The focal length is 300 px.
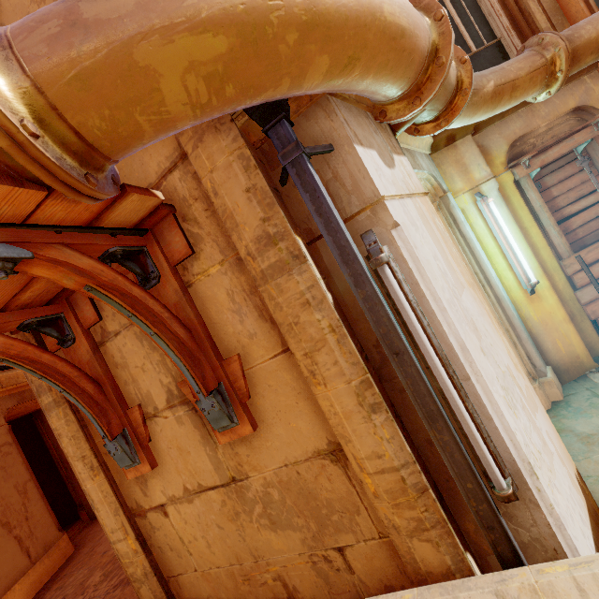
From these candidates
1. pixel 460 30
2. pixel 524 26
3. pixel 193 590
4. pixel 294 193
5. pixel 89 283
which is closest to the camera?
pixel 89 283

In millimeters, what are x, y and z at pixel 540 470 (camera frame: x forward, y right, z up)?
(1875, 1509, -1069)

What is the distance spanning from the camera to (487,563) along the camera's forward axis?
1.93 meters

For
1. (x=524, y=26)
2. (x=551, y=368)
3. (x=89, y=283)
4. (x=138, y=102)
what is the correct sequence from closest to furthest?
(x=138, y=102)
(x=89, y=283)
(x=551, y=368)
(x=524, y=26)

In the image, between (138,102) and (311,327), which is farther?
(311,327)

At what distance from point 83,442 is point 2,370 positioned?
9425 millimetres

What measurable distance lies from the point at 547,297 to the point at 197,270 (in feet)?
16.1

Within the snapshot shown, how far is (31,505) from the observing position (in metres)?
7.34

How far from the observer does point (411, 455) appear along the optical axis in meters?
1.63

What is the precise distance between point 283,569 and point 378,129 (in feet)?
10.9

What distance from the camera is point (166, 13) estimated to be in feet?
3.51

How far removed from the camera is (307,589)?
6.89ft

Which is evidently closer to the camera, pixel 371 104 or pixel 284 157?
pixel 284 157

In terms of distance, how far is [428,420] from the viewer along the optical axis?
1619 millimetres

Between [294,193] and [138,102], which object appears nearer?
[138,102]

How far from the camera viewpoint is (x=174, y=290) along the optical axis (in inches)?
78.9

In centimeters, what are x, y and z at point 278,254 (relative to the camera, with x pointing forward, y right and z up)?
(168, -12, 25)

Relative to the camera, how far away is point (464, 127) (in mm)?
4332

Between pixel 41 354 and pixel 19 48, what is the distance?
6.21ft

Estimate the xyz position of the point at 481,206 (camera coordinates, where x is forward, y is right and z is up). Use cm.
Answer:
(435, 264, 135)

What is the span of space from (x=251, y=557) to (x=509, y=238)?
4757mm

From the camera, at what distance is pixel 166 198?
2.00m

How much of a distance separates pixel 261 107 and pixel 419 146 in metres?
3.11
